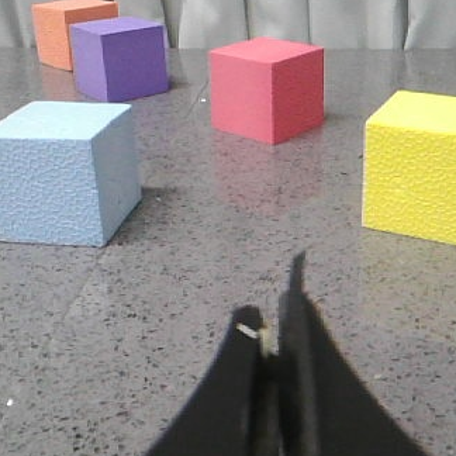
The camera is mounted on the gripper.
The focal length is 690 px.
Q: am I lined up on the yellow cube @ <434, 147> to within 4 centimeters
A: No
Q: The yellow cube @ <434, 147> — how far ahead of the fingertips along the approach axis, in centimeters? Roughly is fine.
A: 22
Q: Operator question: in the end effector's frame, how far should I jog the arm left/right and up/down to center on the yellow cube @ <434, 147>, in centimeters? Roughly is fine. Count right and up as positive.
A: 8, -4
